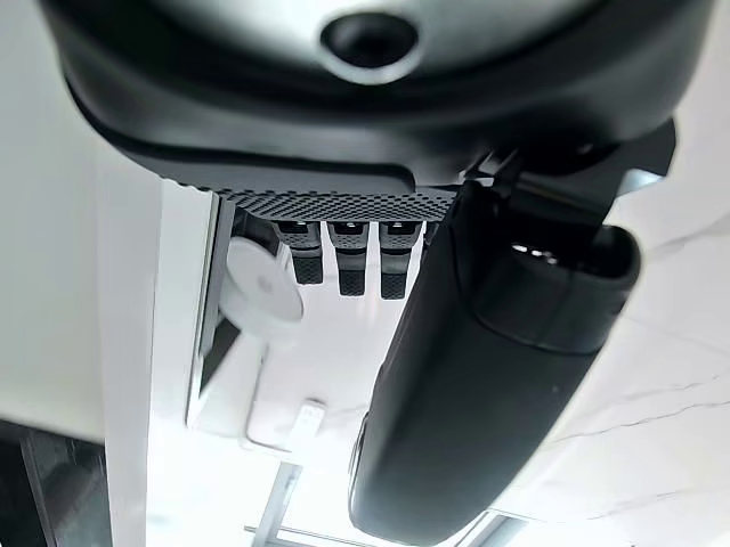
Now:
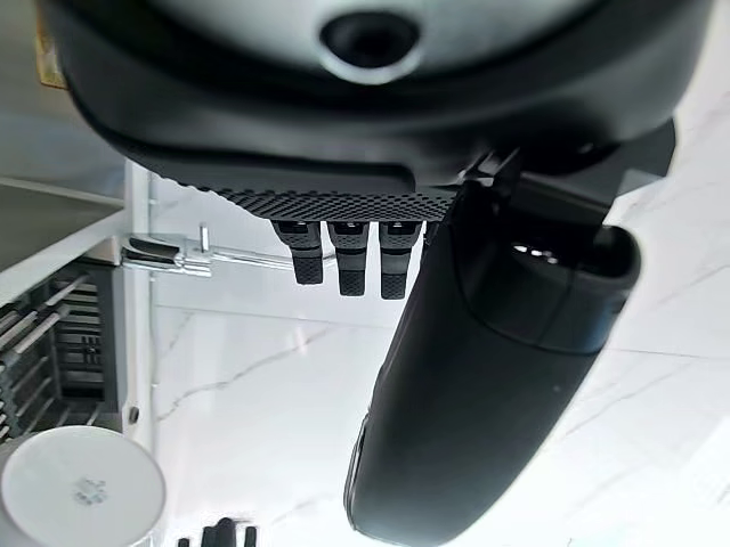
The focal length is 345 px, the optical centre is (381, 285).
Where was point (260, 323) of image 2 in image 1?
hidden
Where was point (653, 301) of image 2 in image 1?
out of view
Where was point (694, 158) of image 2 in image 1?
out of view
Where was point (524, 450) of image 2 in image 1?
on the gripper
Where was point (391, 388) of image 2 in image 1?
on the gripper
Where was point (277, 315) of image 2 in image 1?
hidden
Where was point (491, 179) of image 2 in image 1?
on the gripper
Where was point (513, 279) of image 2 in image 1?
on the gripper
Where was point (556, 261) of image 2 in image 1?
on the gripper
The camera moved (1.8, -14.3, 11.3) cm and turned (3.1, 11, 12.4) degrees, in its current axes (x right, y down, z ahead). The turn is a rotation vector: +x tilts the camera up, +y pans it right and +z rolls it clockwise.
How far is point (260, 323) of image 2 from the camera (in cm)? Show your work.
Same point in image 1: hidden, so can't triangulate
Depth ≈ 55.5 cm
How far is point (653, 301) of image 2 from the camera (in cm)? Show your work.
Same point in image 1: out of view, so can't triangulate
Depth ≈ 65.7 cm
